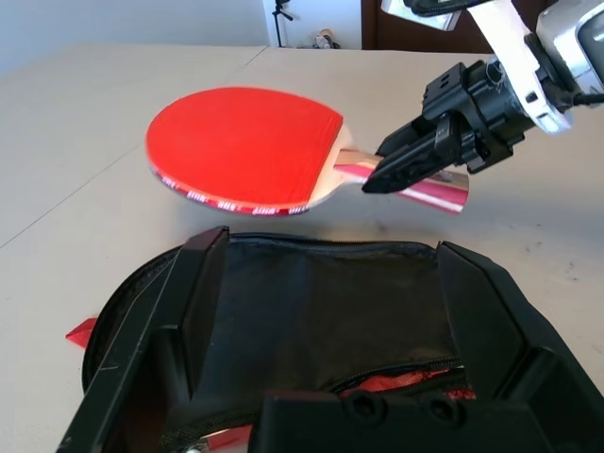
Is the surface at x=537, y=137 out past 17 cm from the camera? Answer yes or no.
Answer: yes
What's farther from the viewpoint: the surface at x=485, y=73 or the surface at x=478, y=247?
Answer: the surface at x=478, y=247
In this photo, does the surface at x=147, y=176 lie less than 70 cm from the point the shot was taken from? Answer yes or no.
Answer: yes
